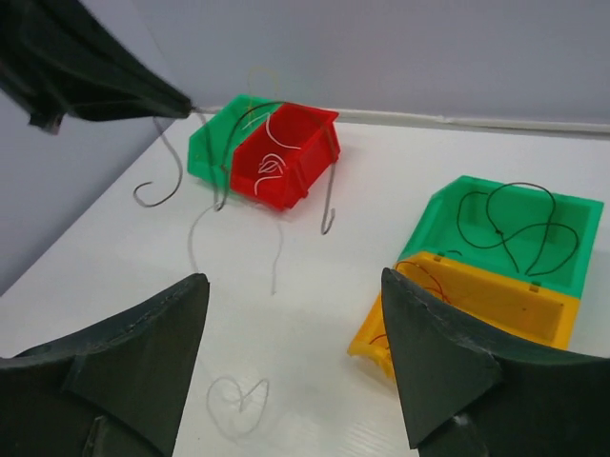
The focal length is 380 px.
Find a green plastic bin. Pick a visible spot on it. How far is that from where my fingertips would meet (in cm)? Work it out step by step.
Where the fingertips would meet: at (293, 279), depth ≈ 14.9 cm
Green plastic bin: at (519, 207), depth ≈ 41.8 cm
Ahead = object depth − fingertip depth = 41.8 − 14.9 = 26.9 cm
Right of the fingertips ≈ 24.3 cm
Down from the fingertips ≈ -4.6 cm
Straight-line distance = √(ahead² + right² + down²) = √(26.9² + 24.3² + (-4.6)²) = 36.5 cm
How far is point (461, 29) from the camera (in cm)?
54.1
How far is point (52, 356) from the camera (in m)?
0.068
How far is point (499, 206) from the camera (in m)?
0.433
